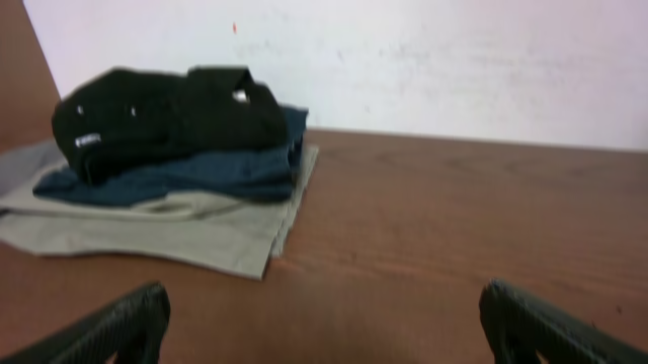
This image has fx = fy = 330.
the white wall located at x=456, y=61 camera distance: 53 cm.
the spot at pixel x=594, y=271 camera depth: 34 cm.
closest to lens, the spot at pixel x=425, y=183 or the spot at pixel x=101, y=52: The spot at pixel x=425, y=183.
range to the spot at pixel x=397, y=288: 30 cm.
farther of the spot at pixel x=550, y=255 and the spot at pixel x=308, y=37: The spot at pixel x=308, y=37.
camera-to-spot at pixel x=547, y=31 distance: 50 cm.
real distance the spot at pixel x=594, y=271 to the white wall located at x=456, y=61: 36 cm.
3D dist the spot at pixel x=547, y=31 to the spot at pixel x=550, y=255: 36 cm.
